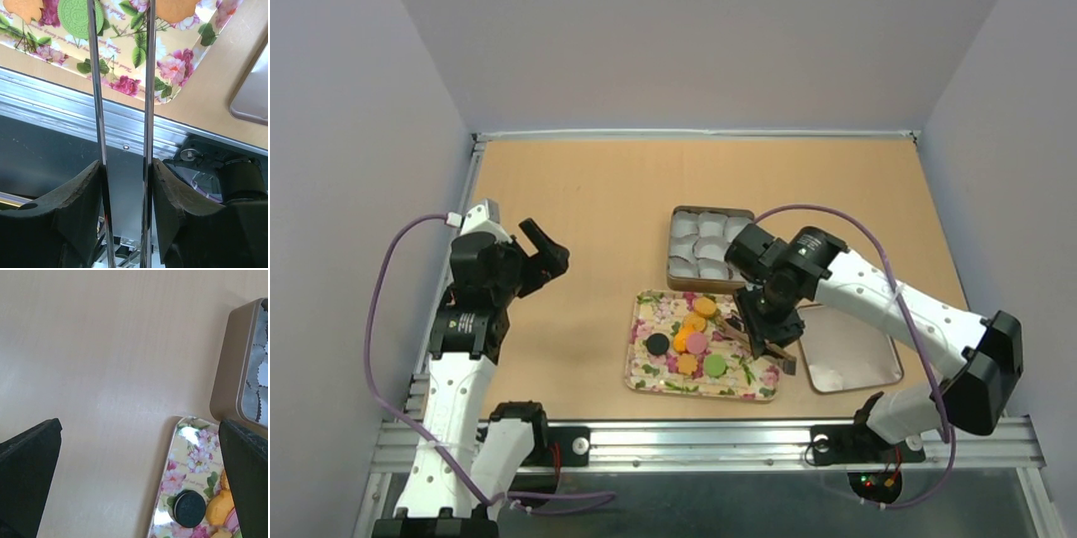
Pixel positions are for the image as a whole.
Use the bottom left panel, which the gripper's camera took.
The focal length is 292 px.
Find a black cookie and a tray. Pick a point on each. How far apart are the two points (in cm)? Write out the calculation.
Black cookie: pixel (189, 508), depth ≈ 37.1 cm
Tray: pixel (190, 444), depth ≈ 39.4 cm
Difference in the image plane ≈ 7.8 cm
Depth difference = 39.4 − 37.1 = 2.3 cm
Distance = √(difference in the image plane² + depth difference²) = √(7.8² + 2.3²) = 8.1 cm
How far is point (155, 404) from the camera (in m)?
0.38
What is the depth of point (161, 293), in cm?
39.4
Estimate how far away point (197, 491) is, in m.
0.39
